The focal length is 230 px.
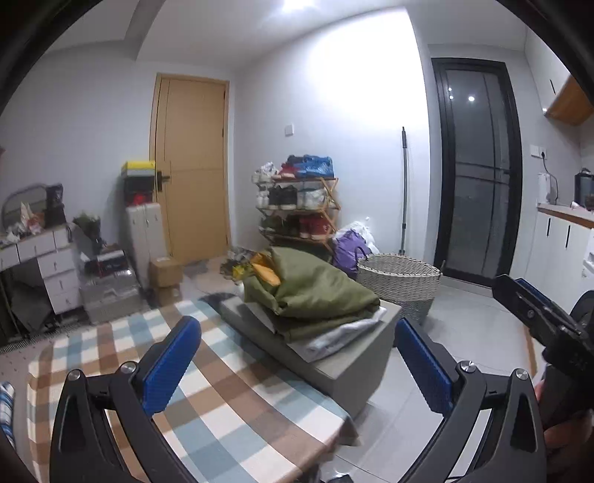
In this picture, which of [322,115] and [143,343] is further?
[322,115]

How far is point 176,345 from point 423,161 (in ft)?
6.833

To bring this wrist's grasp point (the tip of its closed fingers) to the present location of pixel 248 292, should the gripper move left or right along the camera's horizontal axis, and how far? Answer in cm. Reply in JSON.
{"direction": "left", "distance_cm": 13.2}

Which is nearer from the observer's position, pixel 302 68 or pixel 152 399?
pixel 152 399

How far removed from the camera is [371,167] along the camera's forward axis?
6.252 ft

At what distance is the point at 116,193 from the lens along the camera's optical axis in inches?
53.65

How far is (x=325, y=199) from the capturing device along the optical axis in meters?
1.969

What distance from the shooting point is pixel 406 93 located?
1.526 m

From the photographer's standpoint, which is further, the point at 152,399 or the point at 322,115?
the point at 322,115

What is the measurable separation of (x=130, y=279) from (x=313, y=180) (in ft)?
5.284

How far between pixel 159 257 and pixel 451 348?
6.936 feet

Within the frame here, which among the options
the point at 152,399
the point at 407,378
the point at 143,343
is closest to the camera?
the point at 152,399

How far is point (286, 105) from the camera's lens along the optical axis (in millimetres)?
2181

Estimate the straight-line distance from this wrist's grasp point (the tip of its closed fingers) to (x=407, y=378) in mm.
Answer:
1195

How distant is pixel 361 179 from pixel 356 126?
521 mm

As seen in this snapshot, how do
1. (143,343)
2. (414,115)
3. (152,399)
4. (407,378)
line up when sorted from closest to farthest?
(152,399) < (143,343) < (407,378) < (414,115)

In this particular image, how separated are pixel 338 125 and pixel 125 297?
2.233 metres

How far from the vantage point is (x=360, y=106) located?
1.782 meters

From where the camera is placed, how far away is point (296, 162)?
1986 mm

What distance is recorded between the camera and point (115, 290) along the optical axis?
1.025 metres

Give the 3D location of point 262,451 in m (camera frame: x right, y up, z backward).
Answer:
(-0.071, -0.366, -0.308)

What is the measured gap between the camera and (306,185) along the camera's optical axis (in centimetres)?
200.8

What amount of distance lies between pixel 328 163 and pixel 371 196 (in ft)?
1.628

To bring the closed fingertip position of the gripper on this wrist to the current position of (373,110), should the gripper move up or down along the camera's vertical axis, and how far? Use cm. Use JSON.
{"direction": "up", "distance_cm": 134.0}

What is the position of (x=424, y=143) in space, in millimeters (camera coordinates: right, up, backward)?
(1058, 945, -1596)

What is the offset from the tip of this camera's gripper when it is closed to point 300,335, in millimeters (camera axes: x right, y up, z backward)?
(-1, -149, -369)

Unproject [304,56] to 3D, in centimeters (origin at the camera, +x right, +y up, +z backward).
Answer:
(4.8, 222.5, -188.4)
